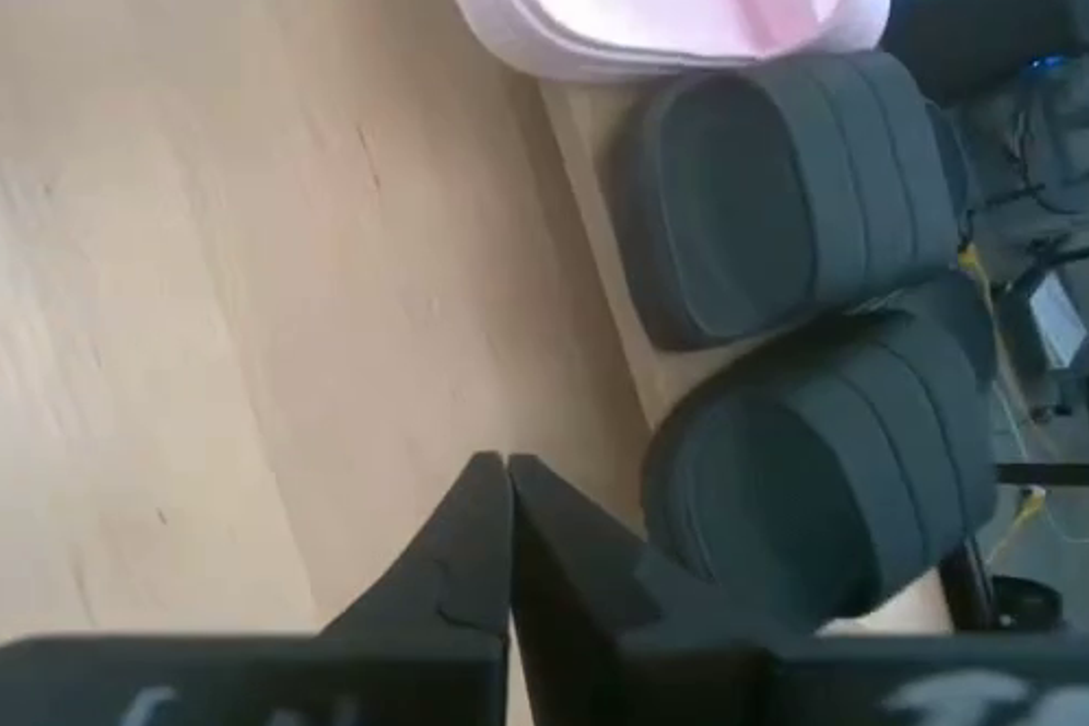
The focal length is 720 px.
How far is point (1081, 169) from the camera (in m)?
2.395
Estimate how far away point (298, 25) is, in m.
0.243
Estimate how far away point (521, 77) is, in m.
0.297
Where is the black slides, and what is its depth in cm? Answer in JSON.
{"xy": [801, 311], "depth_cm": 24.3}
